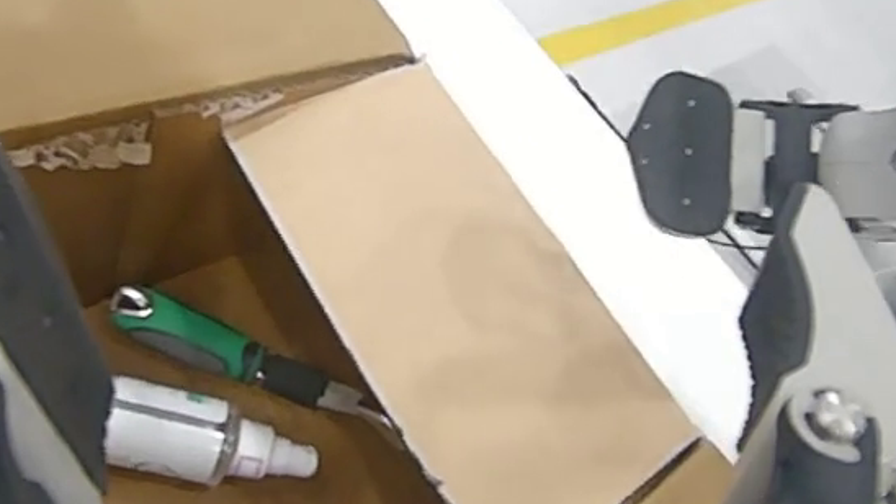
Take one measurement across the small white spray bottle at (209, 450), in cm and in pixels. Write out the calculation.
Actual span ≈ 4.0 cm
Endpoints: (202, 485), (220, 400)
Span in pixels = √((220 - 202)² + (485 - 400)²) = 87 px
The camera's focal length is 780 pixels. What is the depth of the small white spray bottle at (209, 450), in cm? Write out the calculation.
Distance from the camera = focal length × actual span / span in pixels = 780 × 4.0 / 87 = 35.9 cm
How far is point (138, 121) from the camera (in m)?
0.328
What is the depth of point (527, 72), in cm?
73.9
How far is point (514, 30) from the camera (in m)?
0.768
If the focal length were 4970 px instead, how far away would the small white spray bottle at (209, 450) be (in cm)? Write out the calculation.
Distance from the camera = focal length × actual span / span in pixels = 4970 × 4.0 / 87 = 228.5 cm
